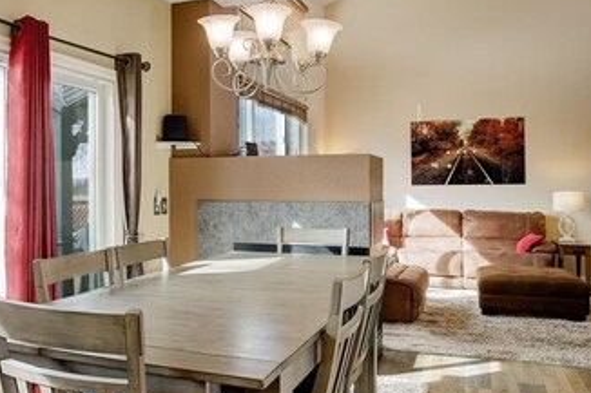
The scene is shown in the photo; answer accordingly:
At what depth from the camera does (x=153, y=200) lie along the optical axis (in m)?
4.19

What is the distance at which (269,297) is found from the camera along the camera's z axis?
82.5 inches

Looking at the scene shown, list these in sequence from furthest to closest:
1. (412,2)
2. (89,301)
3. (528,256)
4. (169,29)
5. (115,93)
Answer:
(412,2)
(528,256)
(169,29)
(115,93)
(89,301)

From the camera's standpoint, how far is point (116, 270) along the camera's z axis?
2.40 m

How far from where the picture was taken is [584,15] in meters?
7.46

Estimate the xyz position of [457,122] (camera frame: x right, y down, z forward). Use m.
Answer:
(2.14, -1.00, 7.81)

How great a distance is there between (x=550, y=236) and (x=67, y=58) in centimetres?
638

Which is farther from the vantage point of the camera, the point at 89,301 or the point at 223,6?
the point at 223,6

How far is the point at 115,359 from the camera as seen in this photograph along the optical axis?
1227 mm

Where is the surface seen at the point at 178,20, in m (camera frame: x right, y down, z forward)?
(-0.94, -1.40, 4.42)

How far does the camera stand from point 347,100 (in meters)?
8.26

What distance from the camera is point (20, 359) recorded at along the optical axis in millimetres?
1461

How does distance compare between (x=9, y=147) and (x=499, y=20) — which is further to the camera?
(x=499, y=20)

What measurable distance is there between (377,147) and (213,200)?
166 inches

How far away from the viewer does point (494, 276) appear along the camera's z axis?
5665 mm

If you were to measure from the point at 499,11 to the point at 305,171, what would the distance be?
16.1 ft

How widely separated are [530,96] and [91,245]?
6.11 m

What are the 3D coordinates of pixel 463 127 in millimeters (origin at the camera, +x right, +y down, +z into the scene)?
(2206, -921, 7785)

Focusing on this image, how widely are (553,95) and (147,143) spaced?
5603 mm

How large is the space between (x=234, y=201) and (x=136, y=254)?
1822 mm

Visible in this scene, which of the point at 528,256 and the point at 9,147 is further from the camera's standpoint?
the point at 528,256

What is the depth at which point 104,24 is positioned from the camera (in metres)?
3.58

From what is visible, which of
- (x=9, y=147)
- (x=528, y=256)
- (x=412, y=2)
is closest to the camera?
(x=9, y=147)
